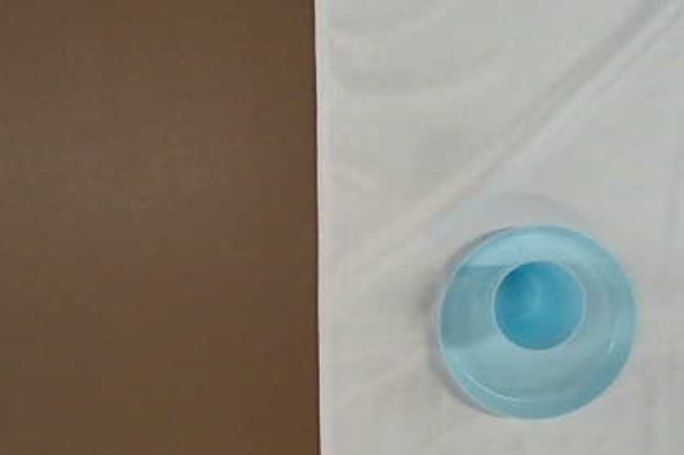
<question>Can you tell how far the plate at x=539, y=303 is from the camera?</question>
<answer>592 mm</answer>
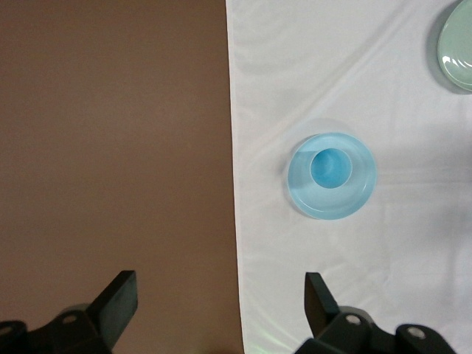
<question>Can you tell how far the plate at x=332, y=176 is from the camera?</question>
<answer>582 mm</answer>
